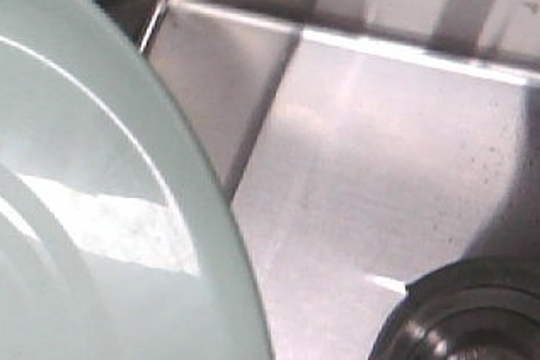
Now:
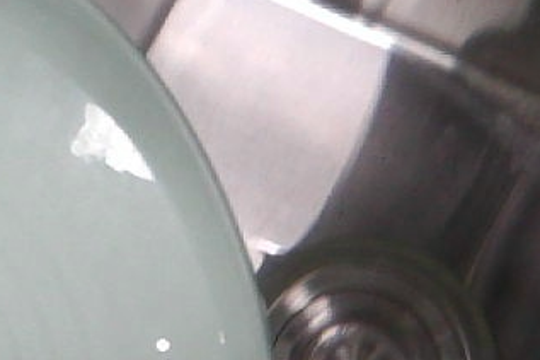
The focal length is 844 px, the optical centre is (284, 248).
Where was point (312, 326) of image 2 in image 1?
[440, 351]
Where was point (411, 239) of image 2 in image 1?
[529, 255]
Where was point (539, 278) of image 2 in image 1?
out of view
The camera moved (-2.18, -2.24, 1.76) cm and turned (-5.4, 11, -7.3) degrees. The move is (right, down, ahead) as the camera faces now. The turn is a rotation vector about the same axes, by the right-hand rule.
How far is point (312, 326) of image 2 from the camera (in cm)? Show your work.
Same point in image 1: (440, 351)
Lens distortion: small
With the camera's turn undone = (440, 351) rotated by (5.4, -11, 7.3) degrees = (267, 278)
Parallax in y = 278 - 326 = -48 px
Pixels from centre = 278 - 248 = 30 px
Depth = (focal length * move down - pixels from centre * move ahead) / parallax = (844 * (-2.24) - 30 * 1.76) / (-48) = (-1890.56 - 52.8) / (-48) = -1943.36 / (-48) = 40.5 cm
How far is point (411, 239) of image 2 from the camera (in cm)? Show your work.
Same point in image 1: (529, 255)
Lens distortion: small
With the camera's turn undone = (529, 255) rotated by (5.4, -11, 7.3) degrees = (363, 196)
Parallax in x = 363 - 411 = -48 px
Pixels from centre = 363 - 284 = 79 px
Depth = (focal length * move right - pixels from centre * move ahead) / parallax = (844 * (-2.18) - 79 * 1.76) / (-48) = (-1839.92 - 139.04) / (-48) = -1978.96 / (-48) = 41.2 cm
